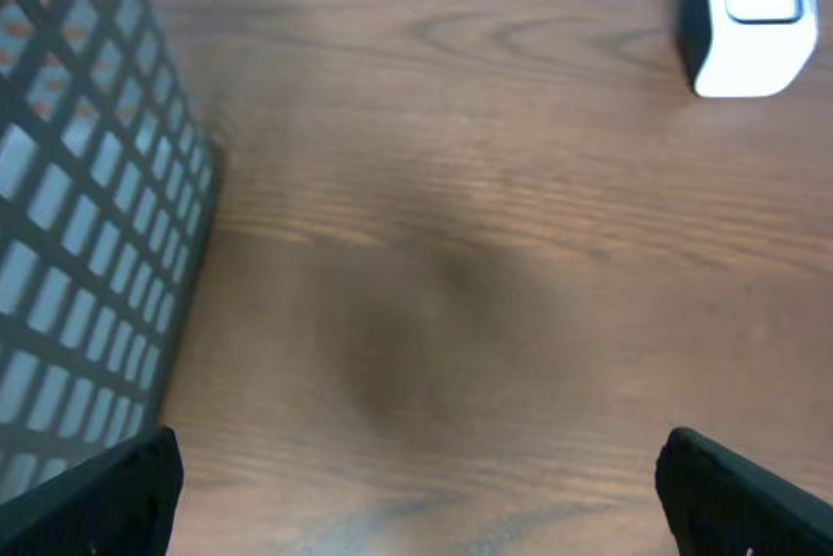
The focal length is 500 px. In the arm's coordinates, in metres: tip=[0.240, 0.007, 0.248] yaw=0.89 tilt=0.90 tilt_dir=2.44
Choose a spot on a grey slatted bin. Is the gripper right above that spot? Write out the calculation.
Grey slatted bin: pixel (68, 187)
Spot straight below the gripper: (403, 499)
Error right in the image ≈ -0.148 m
Error up in the image ≈ 0.114 m
Image right, in the arm's axes = (cos(yaw), sin(yaw)) = (cos(0.89), sin(0.89)) = (0.629, 0.777)
Image up, in the arm's axes = (-sin(yaw), cos(yaw)) = (-0.777, 0.629)
Move = error right × image right + error up × image up = -0.148 × (0.629, 0.777) + 0.114 × (-0.777, 0.629) = (-0.182, -0.043) m
Goal = tip + move = (0.240, 0.007) + (-0.182, -0.043) = (0.058, -0.036) m
Length of the move = √((-0.182)² + (-0.043)²) = 0.187 m
Lined up (within 0.02 m)? 0.187 ≥ 0.02, so no
